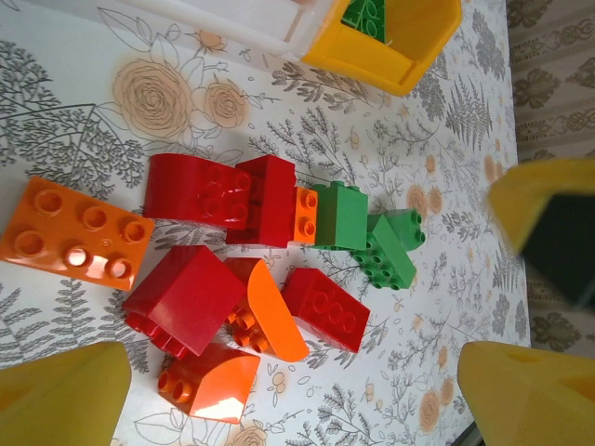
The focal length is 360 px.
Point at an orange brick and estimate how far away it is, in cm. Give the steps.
Position in the image: (65, 232)
Edge pixels: (62, 274), (90, 197)
Apparent size = sqrt((90 - 62)^2 + (274 - 197)^2) = 82 px
Physical size: about 3.1 cm
Distance from the camera = focal length * physical size / apparent size = 360 * 3.1 / 82 = 13.6 cm
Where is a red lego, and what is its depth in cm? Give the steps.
Position in the image: (314, 299)
Edge pixels: (310, 330), (342, 289)
Apparent size = sqrt((342 - 310)^2 + (330 - 289)^2) = 52 px
Physical size: about 3.4 cm
Distance from the camera = focal length * physical size / apparent size = 360 * 3.4 / 52 = 23.5 cm
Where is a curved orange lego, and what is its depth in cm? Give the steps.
Position in the image: (207, 386)
Edge pixels: (169, 367), (248, 394)
Apparent size = sqrt((248 - 169)^2 + (394 - 367)^2) = 83 px
Physical size: about 4.0 cm
Distance from the camera = focal length * physical size / apparent size = 360 * 4.0 / 83 = 17.3 cm
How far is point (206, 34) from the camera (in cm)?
20.4
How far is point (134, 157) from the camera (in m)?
0.173
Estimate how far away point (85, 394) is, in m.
0.076
